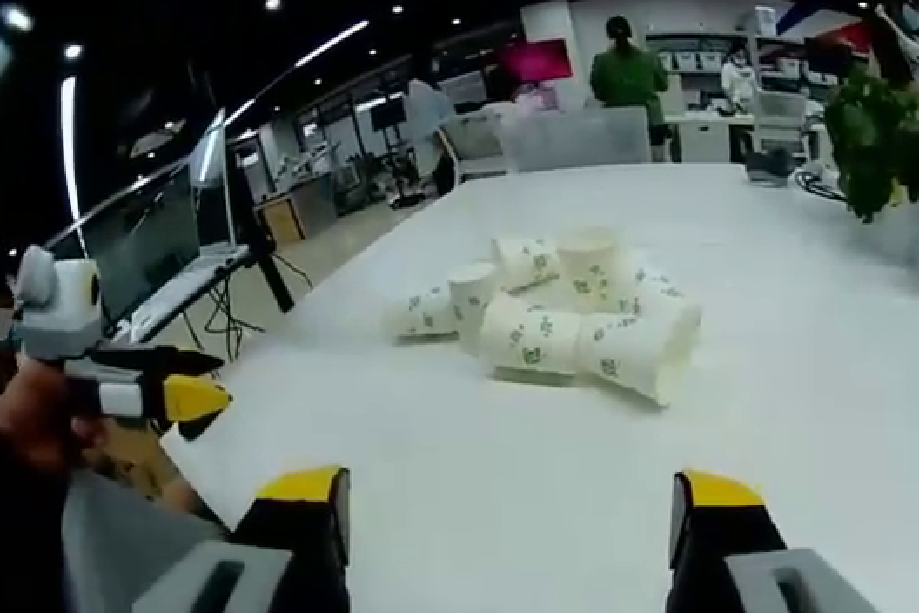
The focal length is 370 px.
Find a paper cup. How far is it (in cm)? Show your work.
Pixel: (524, 336)
Edge pixels: (482, 326), (576, 345)
Span in the image = sqrt((576 - 482)**2 + (345 - 326)**2) = 96 px
Actual span ~ 8.3 cm
Depth = focal length * actual span / span in the image = 370 * 8.3 / 96 = 32.0 cm
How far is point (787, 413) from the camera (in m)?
0.225
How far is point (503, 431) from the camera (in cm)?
29.3
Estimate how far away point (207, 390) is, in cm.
17.6
